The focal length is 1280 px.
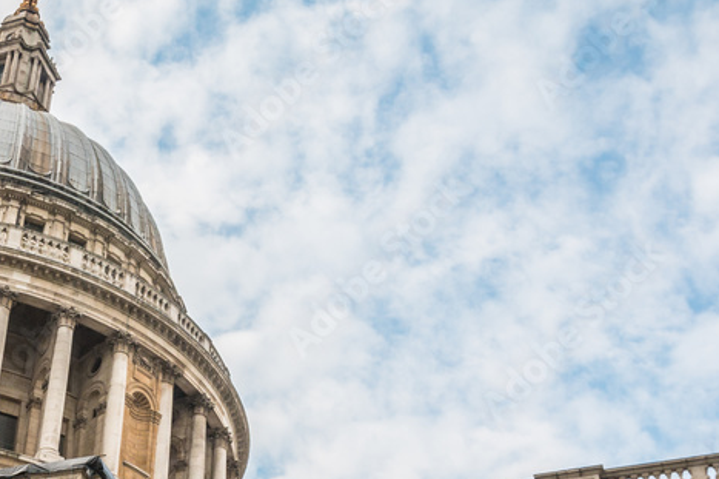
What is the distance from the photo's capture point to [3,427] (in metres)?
42.1

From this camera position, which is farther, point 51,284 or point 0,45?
point 0,45

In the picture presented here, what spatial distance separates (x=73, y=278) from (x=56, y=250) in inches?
62.3

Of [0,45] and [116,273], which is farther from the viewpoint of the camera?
[0,45]

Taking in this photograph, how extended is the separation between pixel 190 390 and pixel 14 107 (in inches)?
657

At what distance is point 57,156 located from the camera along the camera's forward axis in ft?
175

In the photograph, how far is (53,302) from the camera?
4345 cm

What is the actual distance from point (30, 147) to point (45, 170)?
150cm

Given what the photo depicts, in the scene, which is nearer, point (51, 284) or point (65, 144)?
point (51, 284)

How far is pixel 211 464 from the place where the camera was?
49520mm

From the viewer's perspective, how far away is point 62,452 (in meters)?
43.1

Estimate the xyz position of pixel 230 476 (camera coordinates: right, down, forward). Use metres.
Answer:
(-5.28, 9.73, 51.80)

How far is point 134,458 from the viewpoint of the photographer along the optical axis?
43.6m

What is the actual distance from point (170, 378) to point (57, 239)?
662 cm

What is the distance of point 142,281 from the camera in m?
47.5

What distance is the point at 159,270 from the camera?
177 feet

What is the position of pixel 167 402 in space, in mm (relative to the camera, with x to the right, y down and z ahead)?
(-6953, 5906, 45637)

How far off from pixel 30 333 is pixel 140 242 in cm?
968

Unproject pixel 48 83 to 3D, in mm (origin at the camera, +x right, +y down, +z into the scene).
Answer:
(-15264, -7684, 62000)

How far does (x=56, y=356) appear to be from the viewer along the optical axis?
4247 cm

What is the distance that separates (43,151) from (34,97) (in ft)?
25.0
